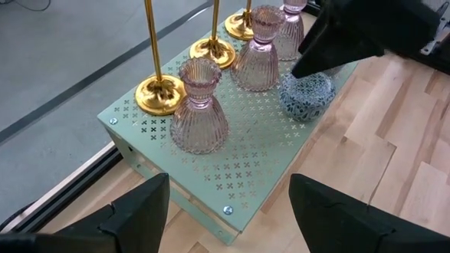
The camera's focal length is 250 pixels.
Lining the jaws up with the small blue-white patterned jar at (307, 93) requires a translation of 103 millimeters to the right and 10 millimeters up.
